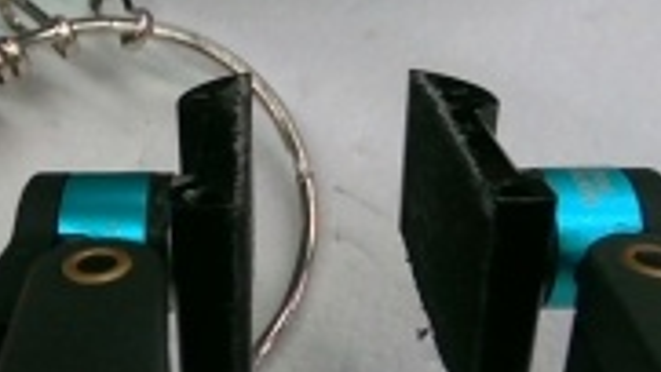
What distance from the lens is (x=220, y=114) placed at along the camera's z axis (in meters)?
0.09

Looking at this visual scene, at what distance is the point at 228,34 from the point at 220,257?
11.3 cm

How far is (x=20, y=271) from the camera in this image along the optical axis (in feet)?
0.26

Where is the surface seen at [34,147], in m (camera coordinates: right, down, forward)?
(-0.066, -0.009, 0.172)

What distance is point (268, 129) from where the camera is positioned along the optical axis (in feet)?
0.56

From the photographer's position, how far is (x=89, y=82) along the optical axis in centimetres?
18.1

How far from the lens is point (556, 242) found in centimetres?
8.3

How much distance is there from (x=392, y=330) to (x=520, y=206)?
0.07 meters

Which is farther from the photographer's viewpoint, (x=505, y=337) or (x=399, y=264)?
(x=399, y=264)

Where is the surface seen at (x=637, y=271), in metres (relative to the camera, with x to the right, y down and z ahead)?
(0.027, 0.008, 0.073)

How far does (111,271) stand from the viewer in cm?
7.4

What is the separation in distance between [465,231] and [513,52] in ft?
0.34

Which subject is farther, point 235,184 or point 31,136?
point 31,136

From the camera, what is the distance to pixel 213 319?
87mm

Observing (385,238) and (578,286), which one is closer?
(578,286)

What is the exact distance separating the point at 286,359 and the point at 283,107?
0.06 meters

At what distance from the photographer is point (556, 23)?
18.6 centimetres

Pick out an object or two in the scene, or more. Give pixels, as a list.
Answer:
- key ring (308, 202)
